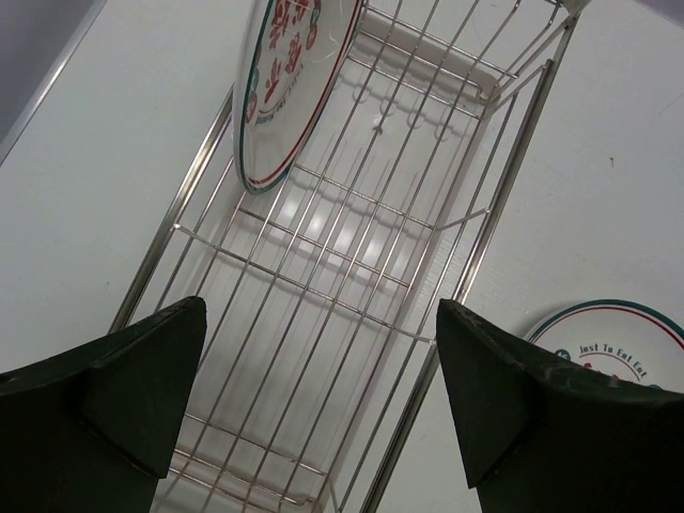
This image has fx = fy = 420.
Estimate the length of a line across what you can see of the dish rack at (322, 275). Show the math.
Physical size ≈ 18.0 cm
Edge pixels: (185, 178), (465, 297)
Size in pixels = √((465 - 185)² + (297 - 178)²) = 304 px
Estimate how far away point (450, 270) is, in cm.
39.2
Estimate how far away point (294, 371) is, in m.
0.364
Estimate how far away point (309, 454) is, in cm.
36.4
